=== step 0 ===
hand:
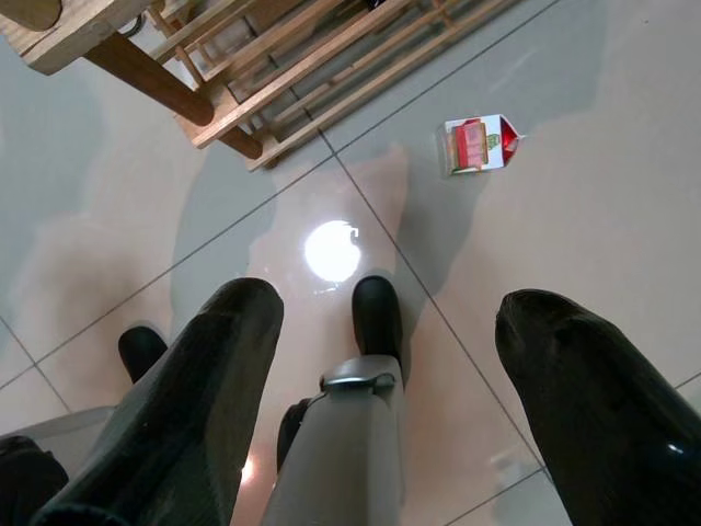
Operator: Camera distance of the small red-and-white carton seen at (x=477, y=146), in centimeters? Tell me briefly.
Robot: Looks like 57.1 cm.
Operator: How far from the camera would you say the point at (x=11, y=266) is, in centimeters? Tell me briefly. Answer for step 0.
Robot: It's about 70.1 cm away.
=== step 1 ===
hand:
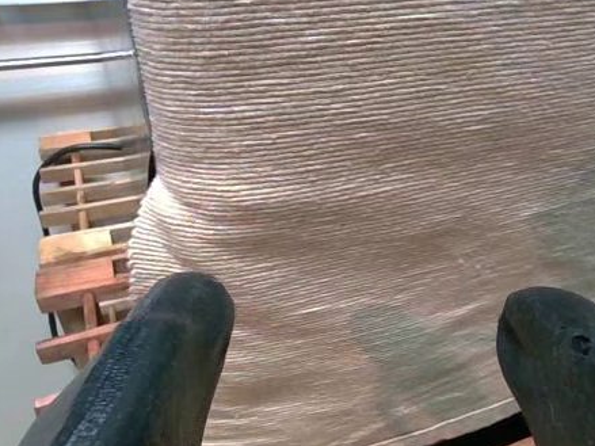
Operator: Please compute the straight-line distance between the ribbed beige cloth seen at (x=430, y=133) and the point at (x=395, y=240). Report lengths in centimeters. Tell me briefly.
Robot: About 3.8 cm.
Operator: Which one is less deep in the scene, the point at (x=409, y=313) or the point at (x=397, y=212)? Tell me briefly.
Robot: I'd say the point at (x=397, y=212).
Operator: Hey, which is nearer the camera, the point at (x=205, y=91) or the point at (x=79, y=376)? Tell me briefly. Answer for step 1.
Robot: The closer one is the point at (x=79, y=376).
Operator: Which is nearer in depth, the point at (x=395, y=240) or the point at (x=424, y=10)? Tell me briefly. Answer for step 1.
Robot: I'd say the point at (x=424, y=10).
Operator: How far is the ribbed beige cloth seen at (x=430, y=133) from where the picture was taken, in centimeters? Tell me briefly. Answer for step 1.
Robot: 16.1 cm, roughly.
